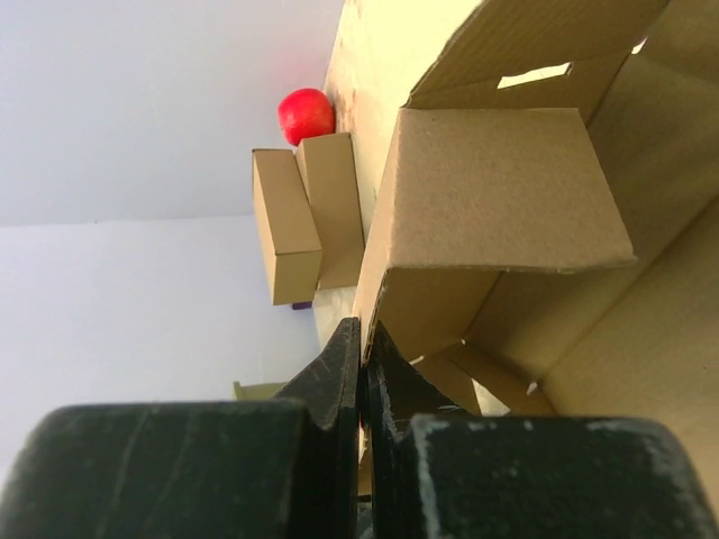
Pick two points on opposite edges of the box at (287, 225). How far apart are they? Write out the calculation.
Physical span: about 19.7 cm
Opposite edges: (273, 150), (301, 301)
Span in the image = sqrt((301 - 273)^2 + (301 - 150)^2) = 154 px
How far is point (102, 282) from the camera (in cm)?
81.7
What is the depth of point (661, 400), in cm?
18.1
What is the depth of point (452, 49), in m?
0.108
